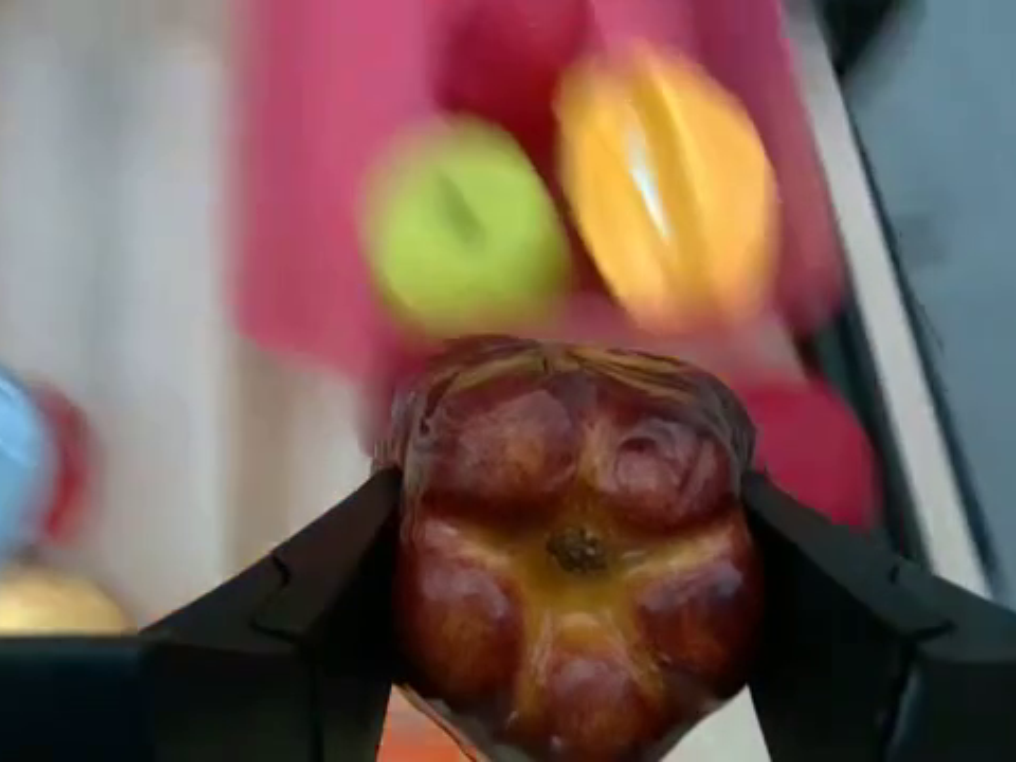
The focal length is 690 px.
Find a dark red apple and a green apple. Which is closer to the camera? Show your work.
Dark red apple: at (570, 447), depth ≈ 8.0 cm
Green apple: at (462, 236), depth ≈ 21.7 cm
Comparison: 8.0 < 21.7
Answer: dark red apple
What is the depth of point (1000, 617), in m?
0.062
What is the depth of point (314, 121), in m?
0.306
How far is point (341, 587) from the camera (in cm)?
6.9
